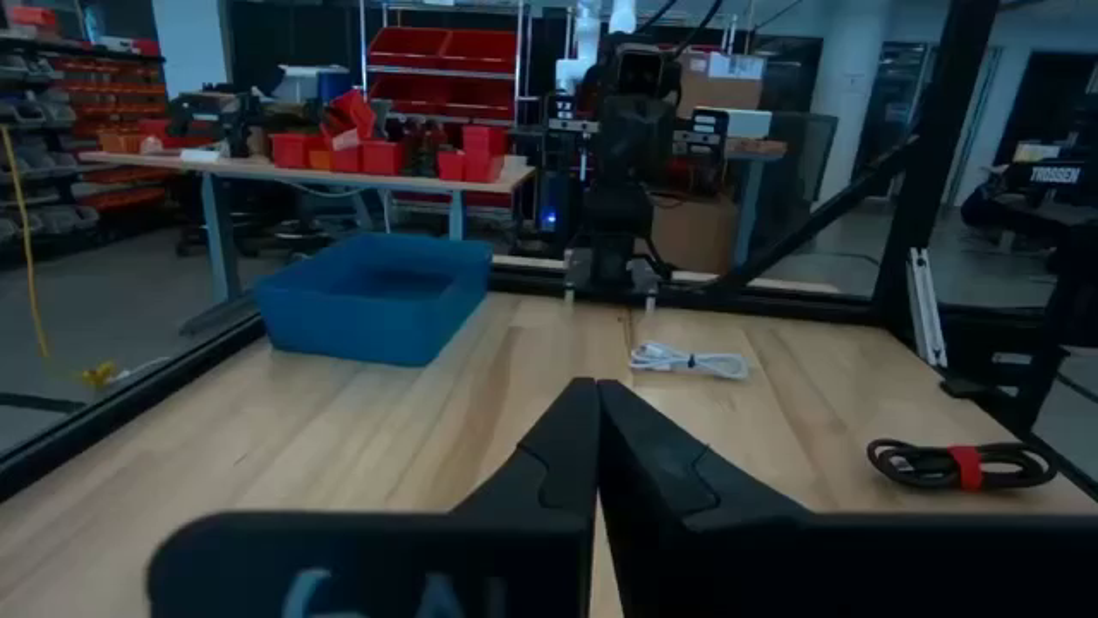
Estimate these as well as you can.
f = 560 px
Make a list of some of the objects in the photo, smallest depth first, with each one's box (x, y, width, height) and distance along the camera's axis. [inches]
1. wooden workbench: [0, 294, 1096, 324], 16.6 in
2. black cable bundle: [866, 439, 193, 52], 16.8 in
3. white cable bundle: [630, 342, 118, 37], 22.8 in
4. blue plastic bin: [256, 233, 236, 133], 27.8 in
5. red plastic bin: [462, 125, 44, 29], 86.0 in
6. red plastic bin: [437, 151, 28, 31], 86.7 in
7. red plastic bin: [331, 146, 31, 27], 86.8 in
8. red plastic bin: [360, 141, 43, 34], 86.8 in
9. red plastic bin: [465, 151, 39, 33], 87.1 in
10. red plastic bin: [269, 134, 55, 34], 89.7 in
11. red plastic bin: [329, 89, 47, 52], 90.9 in
12. cardboard box: [652, 196, 86, 79], 95.9 in
13. red plastic bin: [441, 29, 77, 45], 144.4 in
14. red plastic bin: [367, 27, 84, 42], 145.1 in
15. red plastic bin: [369, 76, 80, 39], 147.6 in
16. red plastic bin: [443, 79, 70, 41], 147.6 in

